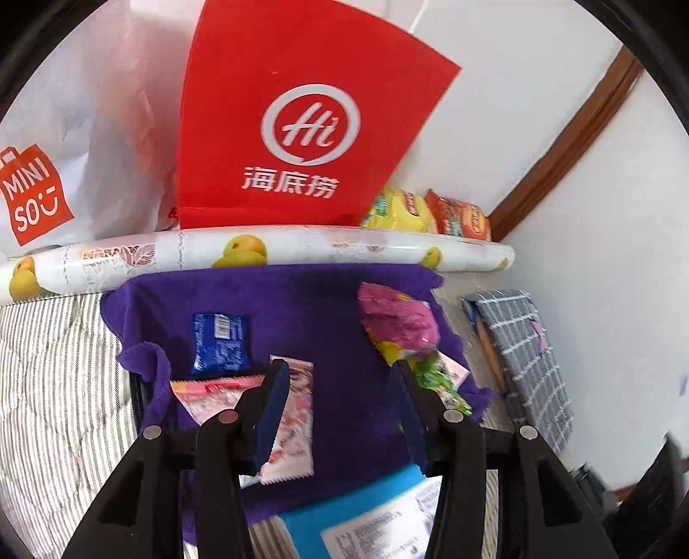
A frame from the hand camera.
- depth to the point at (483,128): 35 centimeters
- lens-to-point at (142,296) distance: 18 centimeters
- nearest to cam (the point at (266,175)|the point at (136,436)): The point at (136,436)
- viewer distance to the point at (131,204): 18 centimeters
